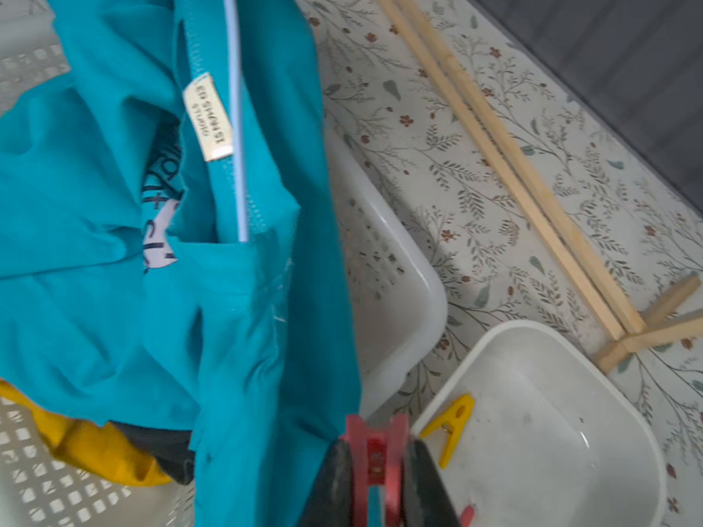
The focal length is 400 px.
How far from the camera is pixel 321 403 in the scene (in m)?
0.206

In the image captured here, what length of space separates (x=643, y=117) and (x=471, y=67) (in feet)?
0.815

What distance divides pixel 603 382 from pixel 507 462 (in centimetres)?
10.1

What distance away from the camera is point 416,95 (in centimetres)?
48.1

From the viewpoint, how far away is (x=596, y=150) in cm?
50.3

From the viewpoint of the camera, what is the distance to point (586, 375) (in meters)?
0.308

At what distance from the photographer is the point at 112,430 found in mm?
259

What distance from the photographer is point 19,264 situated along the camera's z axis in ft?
0.655

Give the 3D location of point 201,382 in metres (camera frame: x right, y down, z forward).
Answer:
(-0.059, 0.043, 0.168)

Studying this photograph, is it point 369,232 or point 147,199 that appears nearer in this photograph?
point 147,199

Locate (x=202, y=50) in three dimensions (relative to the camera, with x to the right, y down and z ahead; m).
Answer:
(-0.072, -0.097, 0.195)

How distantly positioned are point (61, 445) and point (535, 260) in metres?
0.422

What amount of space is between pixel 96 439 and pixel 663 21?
662 millimetres

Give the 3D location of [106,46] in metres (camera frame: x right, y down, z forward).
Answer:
(-0.115, -0.096, 0.192)

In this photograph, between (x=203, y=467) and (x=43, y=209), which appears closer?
(x=203, y=467)

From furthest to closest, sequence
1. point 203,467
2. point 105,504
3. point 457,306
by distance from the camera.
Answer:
point 457,306 > point 105,504 > point 203,467

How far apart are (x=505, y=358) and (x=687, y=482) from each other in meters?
0.220

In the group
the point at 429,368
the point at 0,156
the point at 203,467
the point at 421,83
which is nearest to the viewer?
the point at 203,467

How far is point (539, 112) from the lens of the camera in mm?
509

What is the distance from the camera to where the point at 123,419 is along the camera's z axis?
0.665ft

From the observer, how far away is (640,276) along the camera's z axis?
0.447m

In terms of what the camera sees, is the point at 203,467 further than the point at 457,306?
No

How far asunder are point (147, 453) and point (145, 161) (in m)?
0.171
